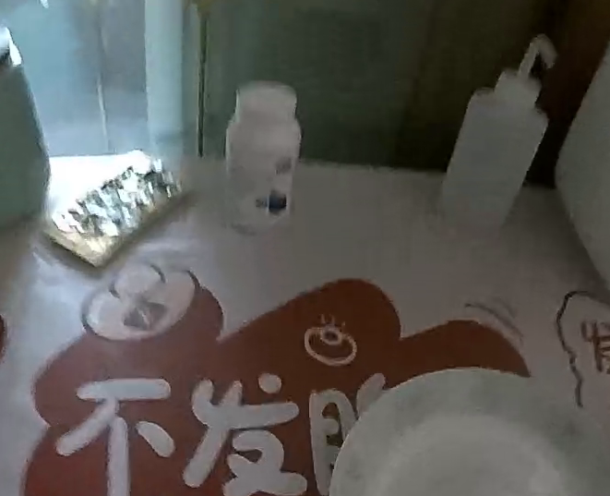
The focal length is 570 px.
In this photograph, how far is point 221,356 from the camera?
33.6 centimetres

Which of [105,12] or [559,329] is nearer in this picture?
[559,329]

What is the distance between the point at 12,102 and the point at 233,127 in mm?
163

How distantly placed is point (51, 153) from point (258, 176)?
0.801 feet

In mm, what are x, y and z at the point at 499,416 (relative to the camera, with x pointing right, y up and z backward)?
(113, -95, -303)

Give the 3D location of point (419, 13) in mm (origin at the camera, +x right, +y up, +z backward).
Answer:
(89, 197, -436)

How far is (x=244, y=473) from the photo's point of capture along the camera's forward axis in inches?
11.09

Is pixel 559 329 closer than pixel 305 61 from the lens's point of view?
Yes

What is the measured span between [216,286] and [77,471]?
15.3cm

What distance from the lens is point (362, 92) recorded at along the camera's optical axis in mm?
483

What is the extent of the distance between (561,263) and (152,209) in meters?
0.329

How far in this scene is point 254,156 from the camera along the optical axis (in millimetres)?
378

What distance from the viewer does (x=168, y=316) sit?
0.355 metres

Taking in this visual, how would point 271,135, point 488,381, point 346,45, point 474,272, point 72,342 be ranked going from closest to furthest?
point 488,381
point 72,342
point 271,135
point 474,272
point 346,45

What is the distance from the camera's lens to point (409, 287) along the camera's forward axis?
1.299ft

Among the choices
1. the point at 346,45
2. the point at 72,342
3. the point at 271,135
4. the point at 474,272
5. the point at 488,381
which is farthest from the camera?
the point at 346,45

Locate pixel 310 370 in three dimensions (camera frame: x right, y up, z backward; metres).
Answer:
(0.003, -0.073, -0.335)

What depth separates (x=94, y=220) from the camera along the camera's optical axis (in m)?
0.407

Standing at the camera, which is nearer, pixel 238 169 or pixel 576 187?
pixel 238 169

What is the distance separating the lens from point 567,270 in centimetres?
43.2

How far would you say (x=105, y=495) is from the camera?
0.264 metres

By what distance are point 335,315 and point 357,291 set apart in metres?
0.028

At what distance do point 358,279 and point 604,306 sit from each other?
20.1 cm
